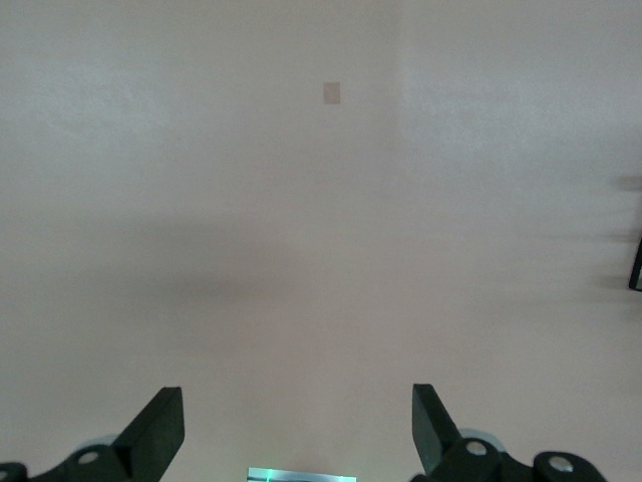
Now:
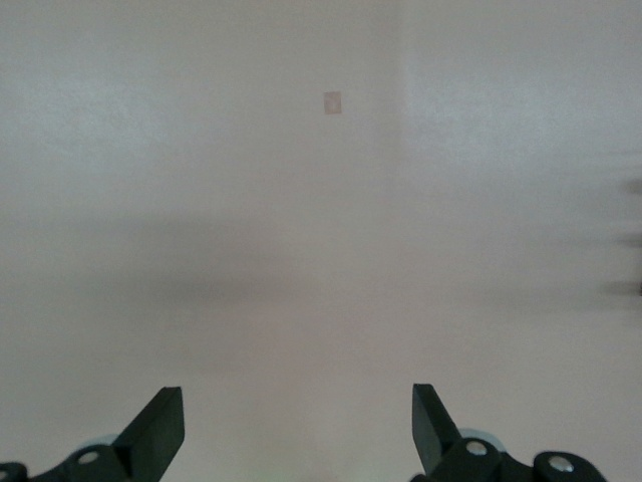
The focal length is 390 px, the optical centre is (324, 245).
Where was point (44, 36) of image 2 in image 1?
[54, 20]
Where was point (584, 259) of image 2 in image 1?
[573, 253]
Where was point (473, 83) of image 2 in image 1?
[469, 78]
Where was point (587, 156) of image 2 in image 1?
[578, 151]
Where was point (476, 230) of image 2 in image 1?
[469, 221]
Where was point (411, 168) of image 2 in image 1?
[407, 158]
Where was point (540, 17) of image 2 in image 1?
[535, 15]
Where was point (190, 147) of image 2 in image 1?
[192, 132]
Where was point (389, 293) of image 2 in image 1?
[382, 281]
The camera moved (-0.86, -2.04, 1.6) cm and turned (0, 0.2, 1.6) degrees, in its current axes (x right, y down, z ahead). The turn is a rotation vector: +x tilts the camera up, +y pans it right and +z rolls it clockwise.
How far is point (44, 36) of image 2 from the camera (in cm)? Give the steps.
Same point in image 1: (54, 20)
Lens distortion: small
Corrected for the turn = (54, 20) rotated by (0, -0.2, -1.6) degrees = (46, 27)
Disparity in y = 27 − 36 = -9 px, too small to triangulate
Estimated depth ≈ 53.2 cm
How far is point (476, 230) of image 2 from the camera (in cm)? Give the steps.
Same point in image 1: (469, 221)
Lens distortion: small
Corrected for the turn = (469, 221) rotated by (0, -0.2, -1.6) degrees = (467, 217)
Disparity in y = 217 − 230 = -13 px
Pixels from centre = 217 − 245 = -28 px
Depth = (focal length × move down − pixels from centre × move ahead) / disparity = (390 × (-2.04) − (-28) × 1.6) / (-13) = (-795.6 − (-44.8)) / (-13) = -750.8 / (-13) = 57.8 cm
